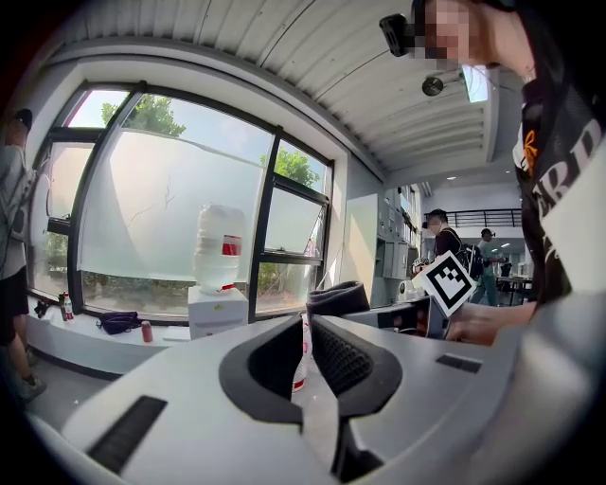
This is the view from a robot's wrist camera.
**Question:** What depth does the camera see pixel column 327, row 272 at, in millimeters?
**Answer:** 1839 millimeters.

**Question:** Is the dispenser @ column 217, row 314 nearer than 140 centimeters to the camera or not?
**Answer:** Yes.

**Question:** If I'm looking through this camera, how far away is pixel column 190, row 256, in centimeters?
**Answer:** It's roughly 104.0 centimeters from the lens.

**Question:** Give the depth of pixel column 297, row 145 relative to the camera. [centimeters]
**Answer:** Roughly 166.7 centimeters from the viewpoint.

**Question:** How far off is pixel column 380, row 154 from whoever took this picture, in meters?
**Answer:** Roughly 2.046 meters from the viewpoint.

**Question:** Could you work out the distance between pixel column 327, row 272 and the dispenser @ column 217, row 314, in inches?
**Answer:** About 56.5 inches, straight-line.

